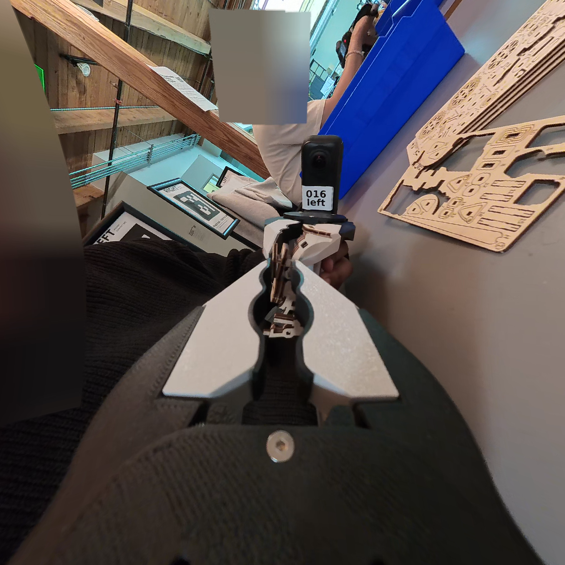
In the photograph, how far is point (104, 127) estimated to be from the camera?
3.283m

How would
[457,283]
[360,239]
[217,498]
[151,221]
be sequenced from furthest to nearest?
[151,221] → [360,239] → [457,283] → [217,498]

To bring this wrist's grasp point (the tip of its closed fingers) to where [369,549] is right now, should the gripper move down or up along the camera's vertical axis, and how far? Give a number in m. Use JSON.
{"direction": "down", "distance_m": 0.057}

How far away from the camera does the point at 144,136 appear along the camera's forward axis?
179.47 inches

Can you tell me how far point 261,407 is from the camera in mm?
224

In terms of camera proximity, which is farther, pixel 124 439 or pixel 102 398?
pixel 102 398

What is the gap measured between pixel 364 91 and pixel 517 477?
468 mm

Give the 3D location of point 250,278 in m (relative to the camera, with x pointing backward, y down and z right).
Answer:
(-0.112, -0.002, -0.015)

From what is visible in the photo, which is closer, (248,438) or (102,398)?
(248,438)

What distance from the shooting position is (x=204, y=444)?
0.164 feet

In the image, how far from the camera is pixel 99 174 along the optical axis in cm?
344.6

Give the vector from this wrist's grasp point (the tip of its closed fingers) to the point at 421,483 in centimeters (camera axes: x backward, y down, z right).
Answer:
(10.8, 5.2, 2.6)

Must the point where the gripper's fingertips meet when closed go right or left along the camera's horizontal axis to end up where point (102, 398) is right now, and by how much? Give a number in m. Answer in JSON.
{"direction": "left", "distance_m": 0.145}

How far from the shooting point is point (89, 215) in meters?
4.083

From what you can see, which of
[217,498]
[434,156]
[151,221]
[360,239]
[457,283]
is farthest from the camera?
[151,221]

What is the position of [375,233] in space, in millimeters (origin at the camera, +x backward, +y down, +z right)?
(-298, -62, 117)

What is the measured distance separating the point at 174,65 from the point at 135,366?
6005 mm

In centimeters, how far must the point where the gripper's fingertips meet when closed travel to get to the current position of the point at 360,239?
20.9

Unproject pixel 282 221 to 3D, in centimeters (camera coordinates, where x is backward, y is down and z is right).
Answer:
(-24.5, -6.3, 0.0)

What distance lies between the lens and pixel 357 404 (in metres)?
0.062

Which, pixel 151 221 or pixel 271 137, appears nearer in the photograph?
pixel 151 221

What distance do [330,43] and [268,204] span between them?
17.691 feet

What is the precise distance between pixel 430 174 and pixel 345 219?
0.091 meters

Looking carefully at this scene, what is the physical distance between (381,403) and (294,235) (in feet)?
0.621

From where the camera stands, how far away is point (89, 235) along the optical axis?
668 millimetres

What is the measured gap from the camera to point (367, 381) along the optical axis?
2.64 inches

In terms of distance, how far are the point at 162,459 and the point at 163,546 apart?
0.013 m
